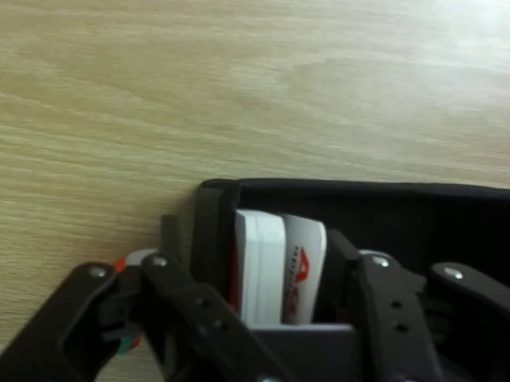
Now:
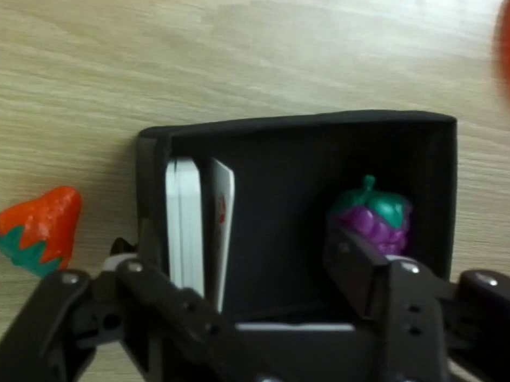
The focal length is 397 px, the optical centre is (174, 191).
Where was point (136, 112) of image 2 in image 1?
[210, 175]
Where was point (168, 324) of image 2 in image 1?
on the gripper
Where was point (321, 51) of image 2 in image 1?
[406, 106]
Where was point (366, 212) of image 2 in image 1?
hidden
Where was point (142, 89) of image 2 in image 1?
[216, 152]
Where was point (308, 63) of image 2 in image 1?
[391, 119]
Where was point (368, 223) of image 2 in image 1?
hidden
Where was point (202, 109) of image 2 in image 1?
[278, 171]
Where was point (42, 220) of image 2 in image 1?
hidden
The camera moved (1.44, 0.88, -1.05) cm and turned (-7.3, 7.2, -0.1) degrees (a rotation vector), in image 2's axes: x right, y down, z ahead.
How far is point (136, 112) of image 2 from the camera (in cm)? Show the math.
Same point in image 1: (210, 175)
Lens distortion: small
With the camera's turn undone = (210, 175) rotated by (7.3, -7.2, 0.1) degrees = (160, 124)
Disparity in x = 160 - 136 = 24 px
Pixels from centre = 160 - 174 = -14 px
Depth = (focal length * move right - pixels from centre * move ahead) / disparity = (397 * 1.44 - (-14) * (-1.05)) / 24 = (571.68 - 14.7) / 24 = 556.98 / 24 = 23.2 cm
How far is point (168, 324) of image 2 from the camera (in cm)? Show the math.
Same point in image 1: it moves with the camera, so can't triangulate
Estimated depth ≈ 9.1 cm
